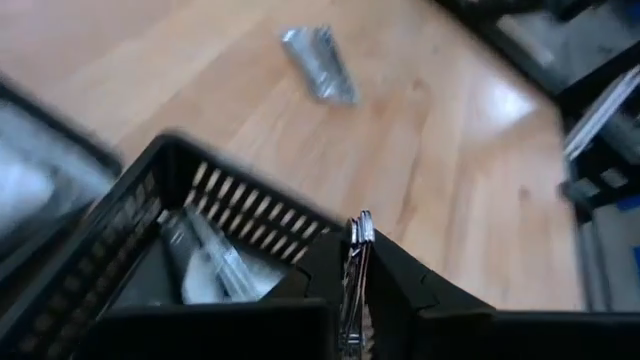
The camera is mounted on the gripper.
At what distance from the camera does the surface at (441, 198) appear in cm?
29.7 cm
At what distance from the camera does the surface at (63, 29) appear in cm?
20.0 cm
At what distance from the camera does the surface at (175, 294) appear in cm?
16.2 cm
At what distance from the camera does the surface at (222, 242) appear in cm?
17.6 cm
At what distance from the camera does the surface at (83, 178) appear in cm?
11.8 cm
